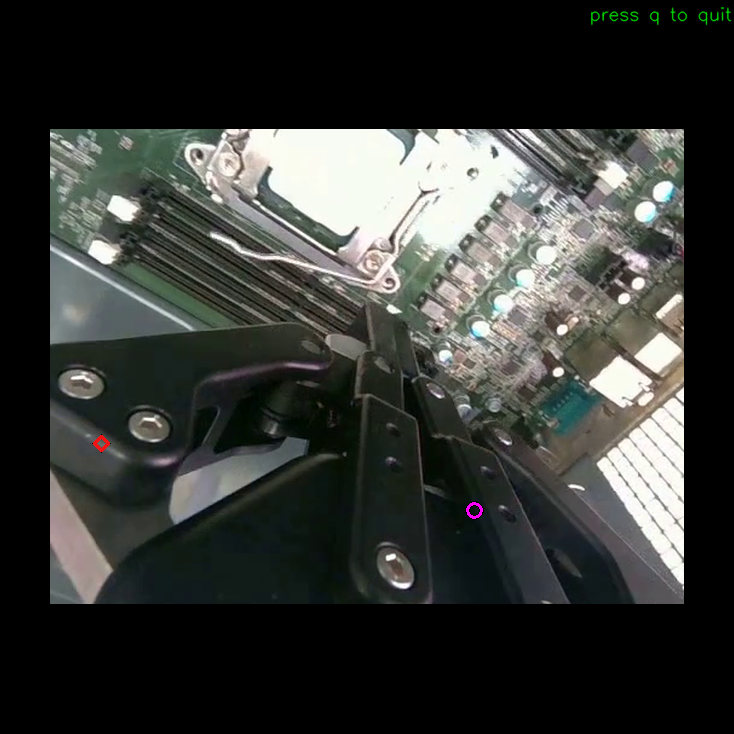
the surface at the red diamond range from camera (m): 0.063
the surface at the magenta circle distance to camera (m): 0.084
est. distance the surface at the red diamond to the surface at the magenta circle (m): 0.060
